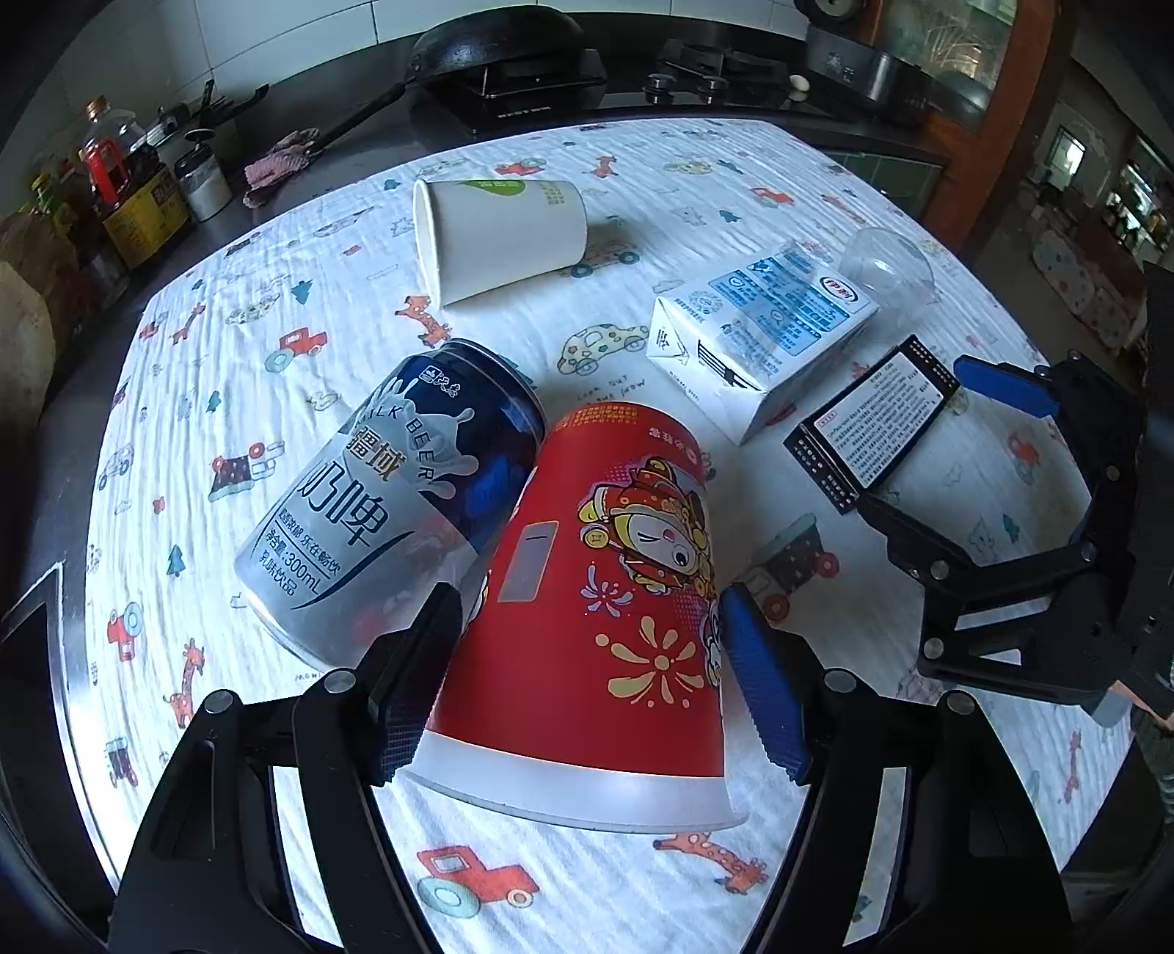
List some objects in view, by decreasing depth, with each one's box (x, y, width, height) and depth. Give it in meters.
pink cloth: [244, 128, 75, 80]; 0.384 m
clear plastic cup: [839, 227, 97, 100]; 0.192 m
white paper cup: [413, 179, 174, 127]; 0.188 m
white blue milk carton: [647, 243, 230, 201]; 0.167 m
blue silver beverage can: [235, 339, 311, 331]; 0.119 m

